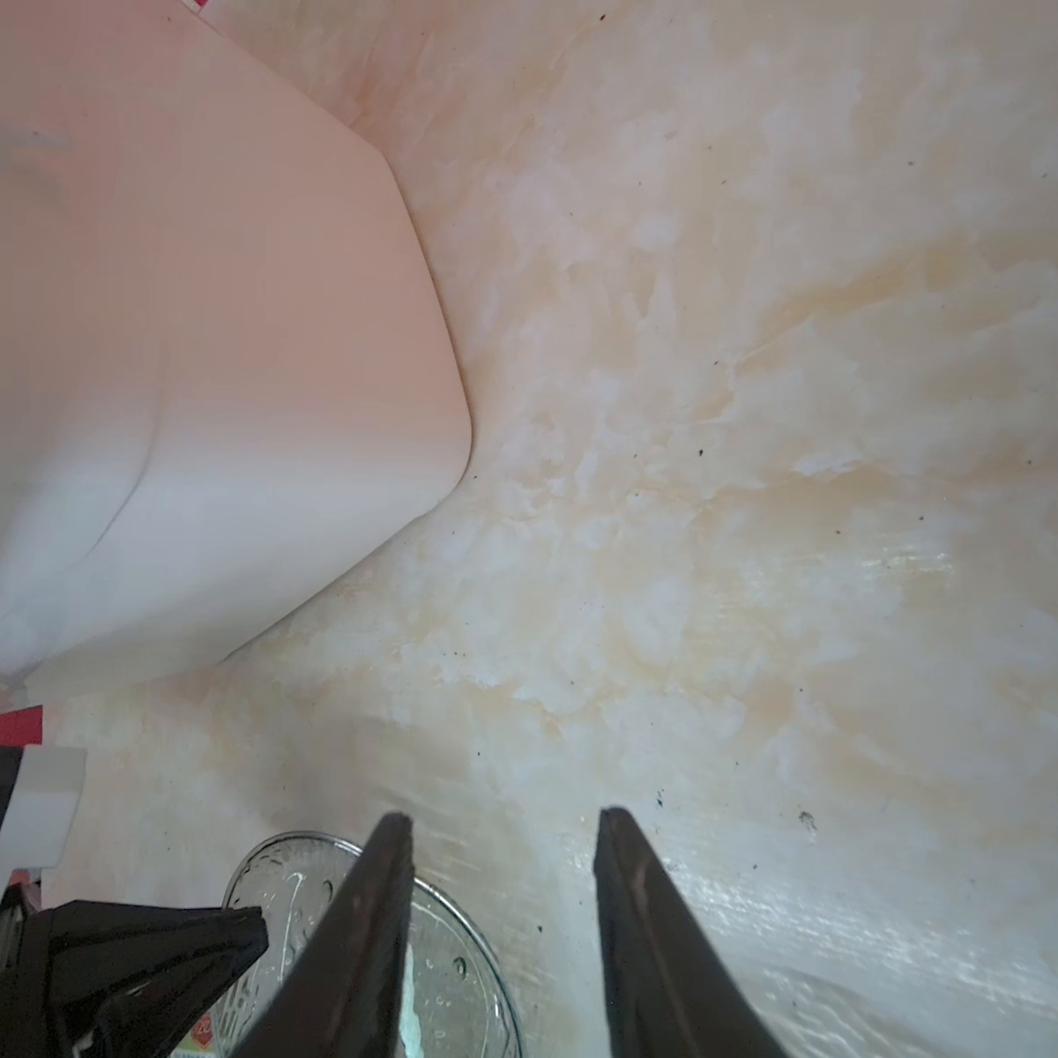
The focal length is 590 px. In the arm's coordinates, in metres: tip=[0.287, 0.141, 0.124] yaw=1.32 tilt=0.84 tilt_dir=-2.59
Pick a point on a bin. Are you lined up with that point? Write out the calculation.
Bin: pixel (150, 365)
Spot straight below the gripper: (729, 717)
Gap right in the image ~ -0.097 m
Gap up in the image ~ 0.088 m
Image right, in the arm's axes = (cos(yaw), sin(yaw)) = (cos(1.32), sin(1.32)) = (0.248, 0.969)
Image up, in the arm's axes = (-sin(yaw), cos(yaw)) = (-0.969, 0.248)
Move = gap right * image right + gap up * image up = -0.097 * (0.248, 0.969) + 0.088 * (-0.969, 0.248) = (-0.109, -0.072) m
Target = tip + move = (0.287, 0.141) + (-0.109, -0.072) = (0.178, 0.069) m
Length of the move = sqrt((-0.109)**2 + (-0.072)**2) = 0.131 m
Lined up (within 0.02 m)? 0.131 >= 0.02, so no
